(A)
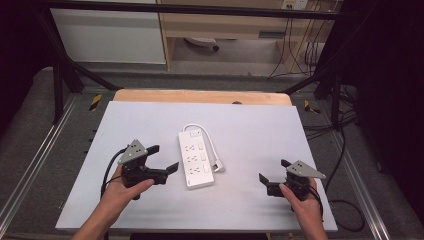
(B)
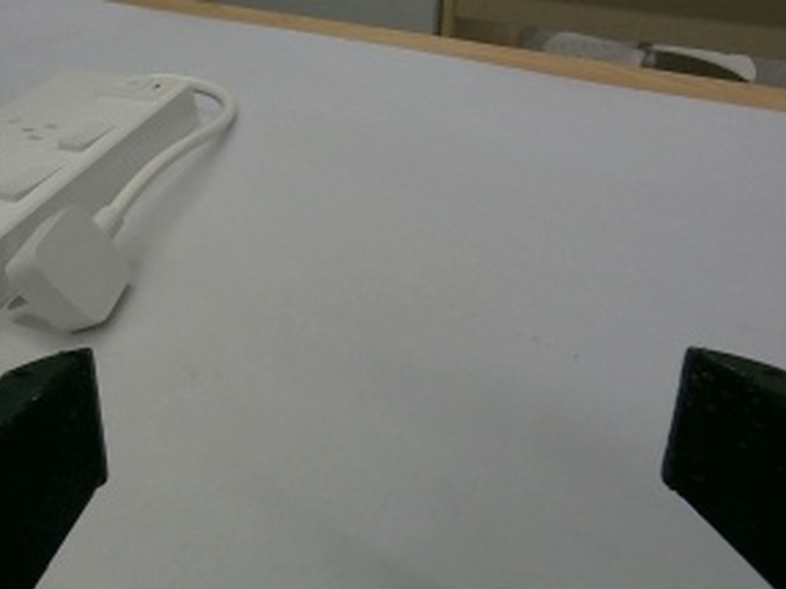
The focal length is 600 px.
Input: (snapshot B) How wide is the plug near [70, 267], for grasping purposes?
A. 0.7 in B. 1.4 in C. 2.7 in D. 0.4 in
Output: B. 1.4 in
